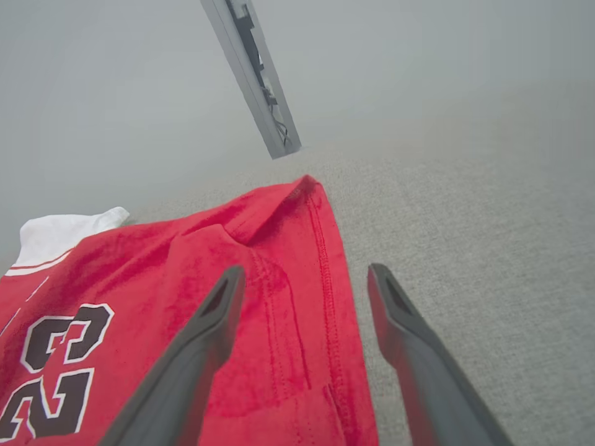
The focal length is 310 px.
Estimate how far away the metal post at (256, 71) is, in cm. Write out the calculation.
Actual span ≈ 7.5 cm
Edge pixels: (236, 81), (273, 64)
Span in the image = sqrt((273 - 236)^2 + (81 - 64)^2) = 41 px
Depth = focal length * actual span / span in the image = 310 * 7.5 / 41 = 56.7 cm
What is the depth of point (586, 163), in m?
0.200
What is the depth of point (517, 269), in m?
0.159
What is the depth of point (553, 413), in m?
0.114
